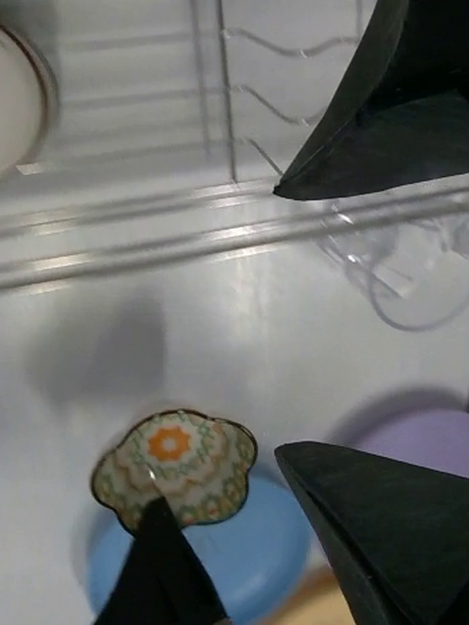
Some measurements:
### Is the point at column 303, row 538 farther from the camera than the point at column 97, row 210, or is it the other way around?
The point at column 303, row 538.

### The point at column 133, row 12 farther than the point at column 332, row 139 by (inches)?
~7.9in.

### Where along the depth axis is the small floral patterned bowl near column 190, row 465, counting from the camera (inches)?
~12.6in.

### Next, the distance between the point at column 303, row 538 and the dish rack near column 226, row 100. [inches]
~14.9in.

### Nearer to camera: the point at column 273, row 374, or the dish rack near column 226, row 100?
The dish rack near column 226, row 100.

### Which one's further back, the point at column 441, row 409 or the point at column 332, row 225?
The point at column 441, row 409.

